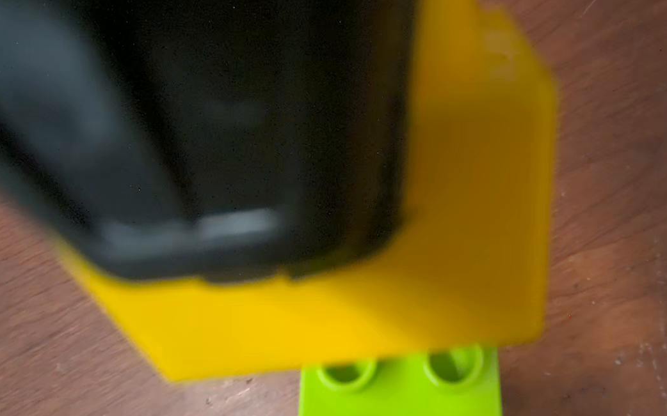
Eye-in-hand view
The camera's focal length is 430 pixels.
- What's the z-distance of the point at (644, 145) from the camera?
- Around 12.9 cm.
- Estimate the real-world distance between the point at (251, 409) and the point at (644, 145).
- Around 15.0 cm.
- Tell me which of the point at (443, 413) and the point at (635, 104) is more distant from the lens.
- The point at (635, 104).
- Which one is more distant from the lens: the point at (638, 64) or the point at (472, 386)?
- The point at (638, 64).
